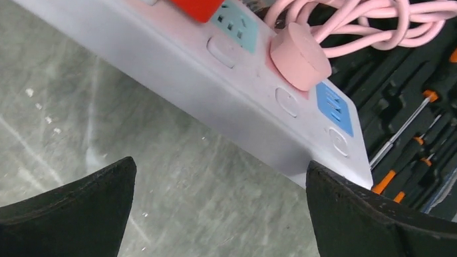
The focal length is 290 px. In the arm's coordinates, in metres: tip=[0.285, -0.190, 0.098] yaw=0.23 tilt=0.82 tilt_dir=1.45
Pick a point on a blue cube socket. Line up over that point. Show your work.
Blue cube socket: pixel (331, 104)
Going straight down, the gripper lands at: (186, 139)
Gap right in the image ≈ 0.077 m
Gap up in the image ≈ 0.031 m
Image right, in the arm's axes = (cos(yaw), sin(yaw)) = (cos(0.23), sin(0.23)) = (0.974, 0.228)
Image up, in the arm's axes = (-sin(yaw), cos(yaw)) = (-0.228, 0.974)
Move = gap right · image right + gap up · image up = 0.077 · (0.974, 0.228) + 0.031 · (-0.228, 0.974) = (0.068, 0.048) m
Goal = tip + move = (0.285, -0.190) + (0.068, 0.048) = (0.353, -0.142) m
Length of the move = √(0.068² + 0.048²) = 0.083 m
Lined up to begin with (within 0.02 m)? 0.083 ≥ 0.02, so no
